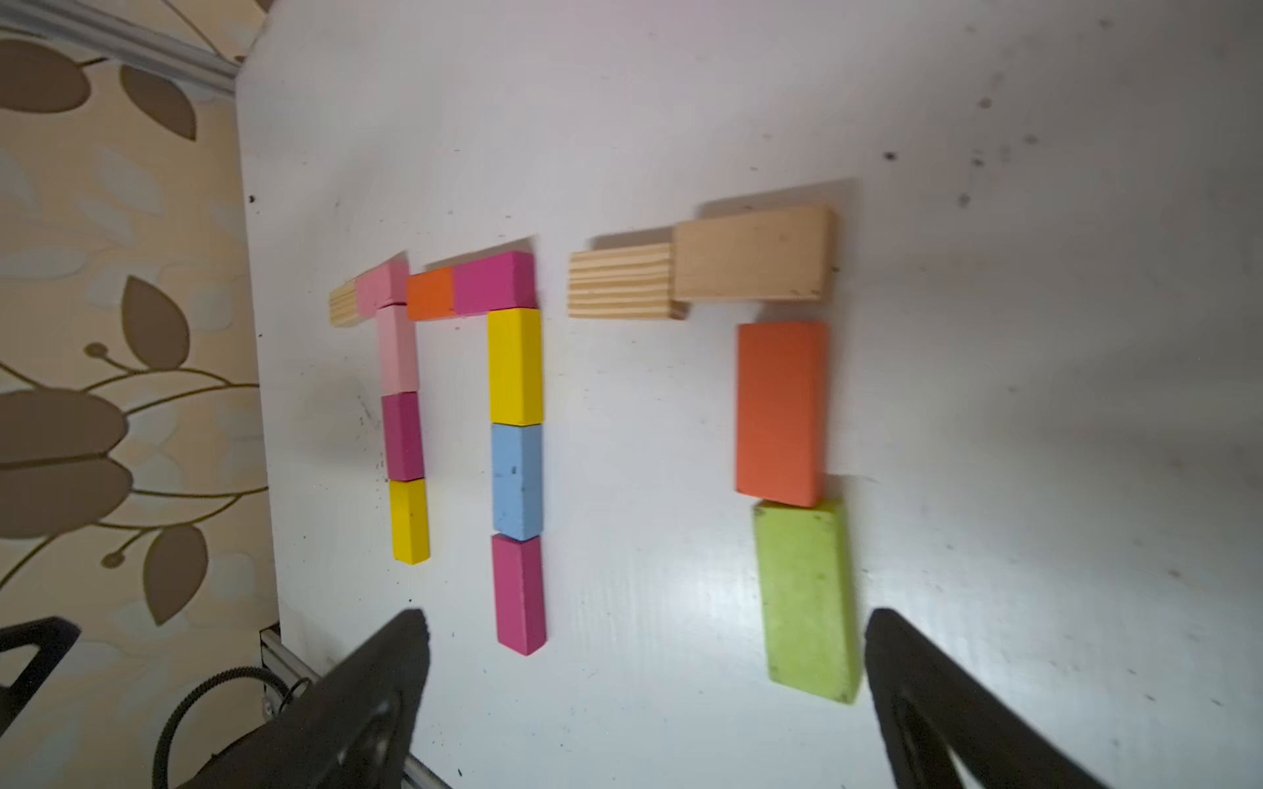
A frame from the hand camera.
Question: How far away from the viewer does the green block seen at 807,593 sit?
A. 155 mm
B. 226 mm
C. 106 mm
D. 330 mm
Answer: A.

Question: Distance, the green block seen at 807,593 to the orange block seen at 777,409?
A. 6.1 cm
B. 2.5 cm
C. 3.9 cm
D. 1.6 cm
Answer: A.

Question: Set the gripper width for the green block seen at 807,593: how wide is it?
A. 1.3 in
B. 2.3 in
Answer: A.

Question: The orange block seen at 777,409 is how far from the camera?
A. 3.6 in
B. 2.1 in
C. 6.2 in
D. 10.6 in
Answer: C.

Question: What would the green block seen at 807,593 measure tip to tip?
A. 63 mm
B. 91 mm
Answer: A.

